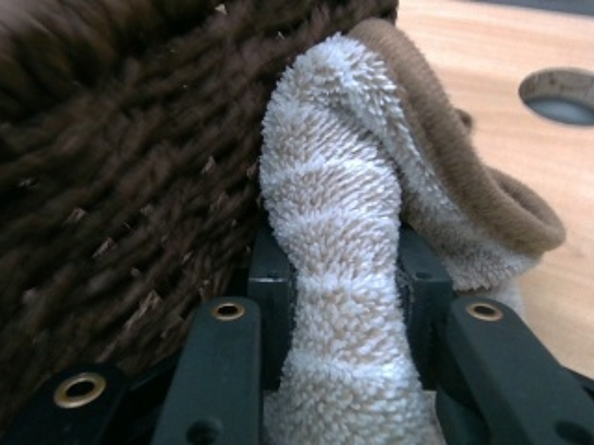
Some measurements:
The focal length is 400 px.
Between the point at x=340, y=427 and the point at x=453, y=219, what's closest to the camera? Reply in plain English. The point at x=340, y=427.
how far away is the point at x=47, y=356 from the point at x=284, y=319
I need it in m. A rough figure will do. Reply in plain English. Best guess: 0.05 m.
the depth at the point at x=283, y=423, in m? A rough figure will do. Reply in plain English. Looks like 0.08 m.
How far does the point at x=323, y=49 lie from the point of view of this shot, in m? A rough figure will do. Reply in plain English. The depth is 0.08 m.
